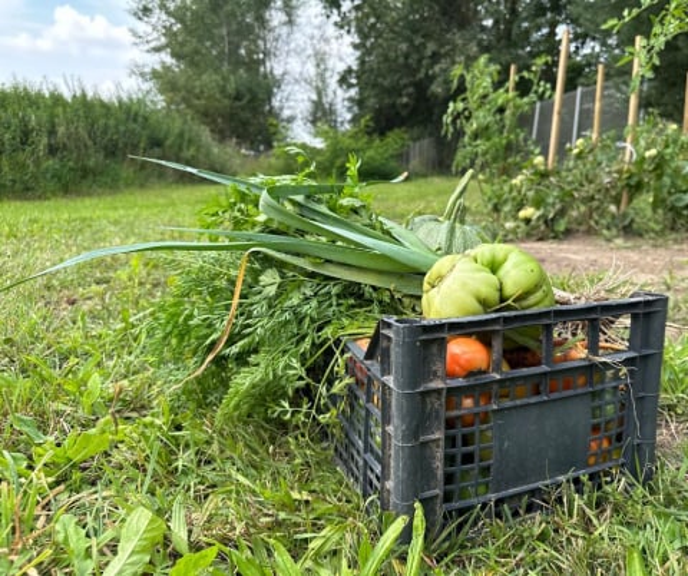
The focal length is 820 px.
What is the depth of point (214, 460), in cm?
106.6
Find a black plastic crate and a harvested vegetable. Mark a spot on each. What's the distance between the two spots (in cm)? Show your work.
Black plastic crate: pixel (502, 407), depth ≈ 89.4 cm
Harvested vegetable: pixel (485, 282), depth ≈ 92.3 cm
Difference across the image ≈ 13.7 cm
Depth difference = 92.3 − 89.4 = 2.9 cm
Distance = √(difference across the image² + depth difference²) = √(13.7² + 2.9²) = 14.0 cm
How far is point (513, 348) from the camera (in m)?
0.971
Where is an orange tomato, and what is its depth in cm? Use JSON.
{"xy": [466, 357], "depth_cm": 89.2}
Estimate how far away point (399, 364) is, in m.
0.837
